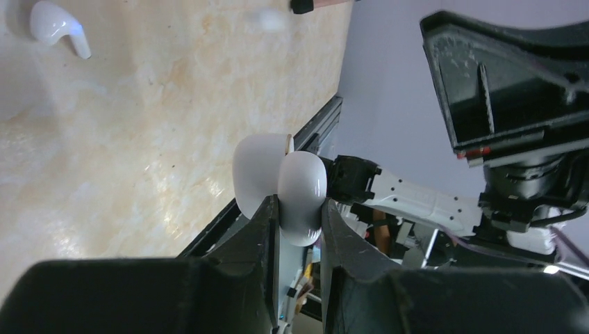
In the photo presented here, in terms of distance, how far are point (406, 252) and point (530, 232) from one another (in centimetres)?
79.0

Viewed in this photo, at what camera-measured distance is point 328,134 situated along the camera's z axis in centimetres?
79.9

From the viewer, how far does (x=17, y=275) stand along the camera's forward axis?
0.107 ft

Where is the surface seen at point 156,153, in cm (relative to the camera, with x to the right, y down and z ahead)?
(-11.1, -1.1, 23.3)

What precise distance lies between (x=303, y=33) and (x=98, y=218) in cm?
36.6

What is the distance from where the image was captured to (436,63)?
155mm

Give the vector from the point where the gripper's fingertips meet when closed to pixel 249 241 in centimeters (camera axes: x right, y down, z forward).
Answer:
(-1.5, 0.3, -5.9)

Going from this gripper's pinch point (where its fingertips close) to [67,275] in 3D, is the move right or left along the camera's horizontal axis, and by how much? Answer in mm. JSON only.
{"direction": "left", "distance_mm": 26}

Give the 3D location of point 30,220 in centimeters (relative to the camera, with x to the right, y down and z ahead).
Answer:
(-14.4, 2.8, 15.8)

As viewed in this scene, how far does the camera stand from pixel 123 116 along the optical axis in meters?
0.194

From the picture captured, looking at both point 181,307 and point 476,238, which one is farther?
point 476,238

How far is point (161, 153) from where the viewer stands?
23.7cm

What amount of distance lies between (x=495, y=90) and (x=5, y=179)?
0.842ft

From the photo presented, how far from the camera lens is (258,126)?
0.390 m

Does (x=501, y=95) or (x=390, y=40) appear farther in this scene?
(x=390, y=40)

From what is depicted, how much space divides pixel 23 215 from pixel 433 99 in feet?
2.588

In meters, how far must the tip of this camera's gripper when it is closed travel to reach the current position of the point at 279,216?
0.016

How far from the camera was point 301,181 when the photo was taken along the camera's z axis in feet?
0.429

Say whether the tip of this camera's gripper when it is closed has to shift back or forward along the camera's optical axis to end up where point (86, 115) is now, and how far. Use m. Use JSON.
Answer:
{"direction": "forward", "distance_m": 0.021}

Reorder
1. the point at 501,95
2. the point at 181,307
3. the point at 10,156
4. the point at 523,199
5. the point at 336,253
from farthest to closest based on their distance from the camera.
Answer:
the point at 523,199 → the point at 501,95 → the point at 10,156 → the point at 336,253 → the point at 181,307

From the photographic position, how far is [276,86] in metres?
0.409

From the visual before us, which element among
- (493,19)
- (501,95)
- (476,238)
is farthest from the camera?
(493,19)

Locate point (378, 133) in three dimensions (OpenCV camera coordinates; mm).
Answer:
(226, -94, 854)

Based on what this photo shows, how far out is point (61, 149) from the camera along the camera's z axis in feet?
0.535

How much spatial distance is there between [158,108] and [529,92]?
9.42 inches

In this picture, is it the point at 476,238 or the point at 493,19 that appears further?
the point at 493,19

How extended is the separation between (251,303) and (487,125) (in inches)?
6.95
